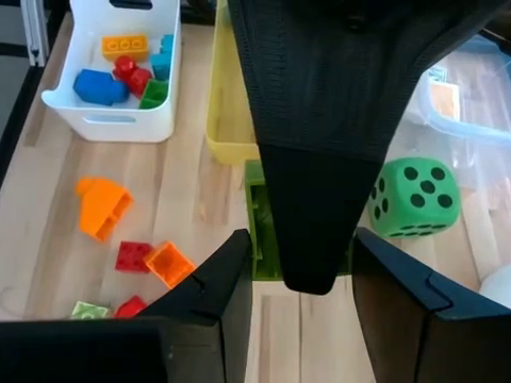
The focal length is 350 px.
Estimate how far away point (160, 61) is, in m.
0.466
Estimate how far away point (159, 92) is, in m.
0.447
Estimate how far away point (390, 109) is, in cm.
7.1
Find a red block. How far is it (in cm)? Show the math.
Position in the image: (134, 250)
Endpoints: (132, 272), (135, 242)
Size in the image = √((135 − 132)² + (272 − 242)²) = 30 px
Real size ≈ 3.2 cm
Depth = focal length × real size / size in the image = 350 × 3.2 / 30 = 37.3 cm
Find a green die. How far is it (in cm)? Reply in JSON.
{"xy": [414, 202], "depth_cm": 37.3}
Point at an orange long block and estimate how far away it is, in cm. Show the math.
Position in the image: (106, 198)
Endpoints: (81, 228), (112, 181)
Size in the image = √((112 − 81)² + (228 − 181)²) = 56 px
Real size ≈ 6.1 cm
Depth = focal length × real size / size in the image = 350 × 6.1 / 56 = 38.1 cm
